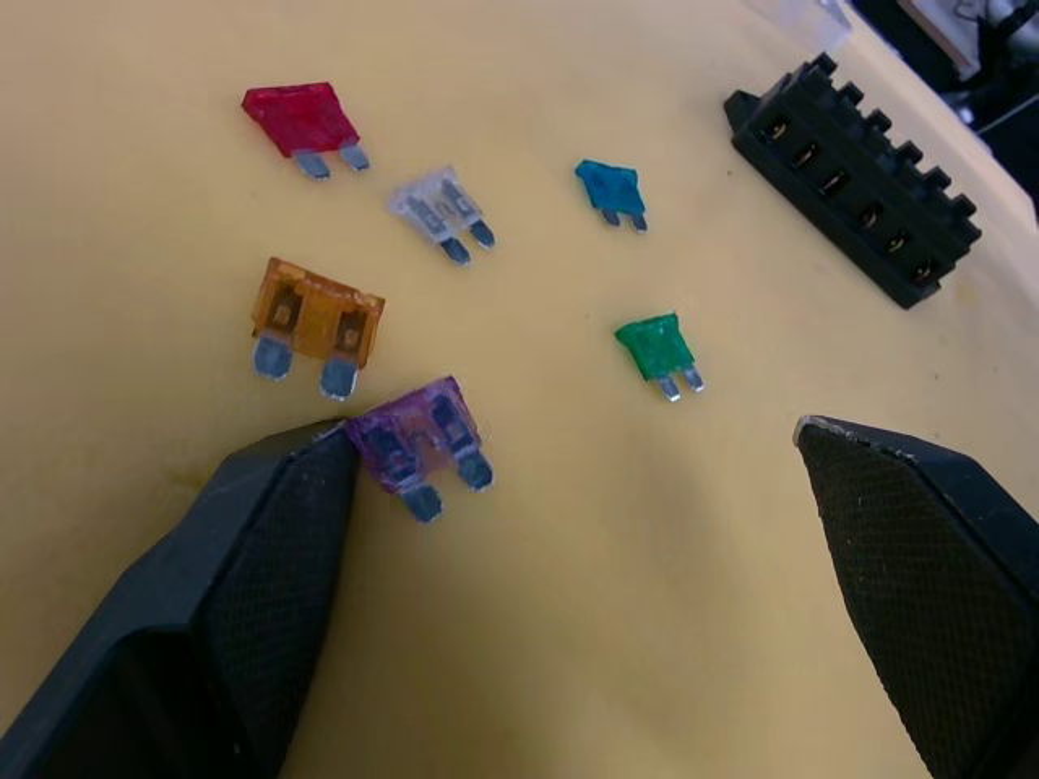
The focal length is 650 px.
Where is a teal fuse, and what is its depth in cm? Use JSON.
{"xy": [655, 341], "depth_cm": 13.9}
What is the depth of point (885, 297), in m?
0.23
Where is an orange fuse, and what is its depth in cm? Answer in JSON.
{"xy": [312, 315], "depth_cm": 9.9}
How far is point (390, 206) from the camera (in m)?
0.12
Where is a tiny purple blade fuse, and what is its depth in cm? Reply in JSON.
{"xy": [419, 434], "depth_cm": 9.9}
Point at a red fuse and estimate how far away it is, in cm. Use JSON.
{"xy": [301, 117], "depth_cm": 11.8}
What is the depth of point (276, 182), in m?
0.11
